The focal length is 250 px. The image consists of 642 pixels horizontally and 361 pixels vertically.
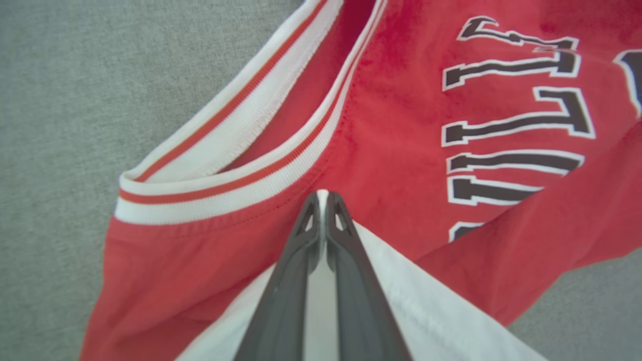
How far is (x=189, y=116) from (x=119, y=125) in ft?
0.094

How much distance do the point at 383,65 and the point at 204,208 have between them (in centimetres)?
10.0

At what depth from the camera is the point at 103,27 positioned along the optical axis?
0.354 feet

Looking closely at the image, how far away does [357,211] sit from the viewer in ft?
0.342

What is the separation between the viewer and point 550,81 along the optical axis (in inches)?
4.10

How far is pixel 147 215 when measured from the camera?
0.089 m

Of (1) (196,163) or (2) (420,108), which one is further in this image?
(2) (420,108)

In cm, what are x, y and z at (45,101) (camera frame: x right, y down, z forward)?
(-11.7, -3.0, 9.9)

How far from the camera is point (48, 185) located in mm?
94

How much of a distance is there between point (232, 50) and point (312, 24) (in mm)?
42

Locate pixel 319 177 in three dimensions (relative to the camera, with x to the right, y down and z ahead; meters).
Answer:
(0.000, 0.002, 0.107)

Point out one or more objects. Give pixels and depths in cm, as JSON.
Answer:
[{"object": "garment", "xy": [401, 165], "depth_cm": 10.8}]

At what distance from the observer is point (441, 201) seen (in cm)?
9.8

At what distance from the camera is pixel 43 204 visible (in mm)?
93

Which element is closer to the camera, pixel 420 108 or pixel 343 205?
pixel 343 205

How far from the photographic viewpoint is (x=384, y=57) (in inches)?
4.57

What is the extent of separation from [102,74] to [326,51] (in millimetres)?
98
